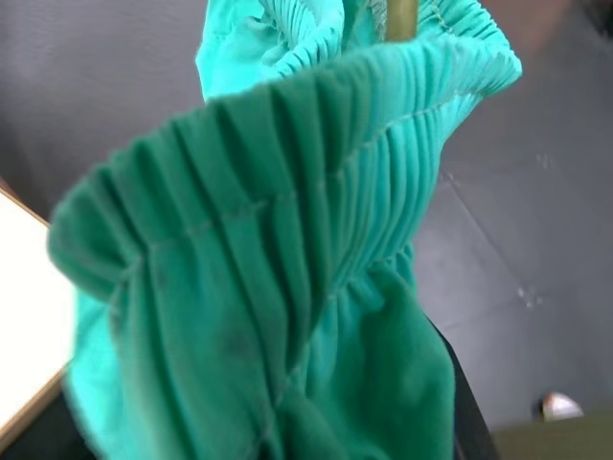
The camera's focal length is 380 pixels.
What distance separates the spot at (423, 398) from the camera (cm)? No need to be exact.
around 7cm
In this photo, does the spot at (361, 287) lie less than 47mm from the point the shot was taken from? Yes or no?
no
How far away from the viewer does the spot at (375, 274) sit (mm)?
around 81mm
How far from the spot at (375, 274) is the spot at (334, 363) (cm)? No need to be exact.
around 2cm
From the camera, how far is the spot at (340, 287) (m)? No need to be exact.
around 0.08m
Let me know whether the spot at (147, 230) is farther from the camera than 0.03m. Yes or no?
yes
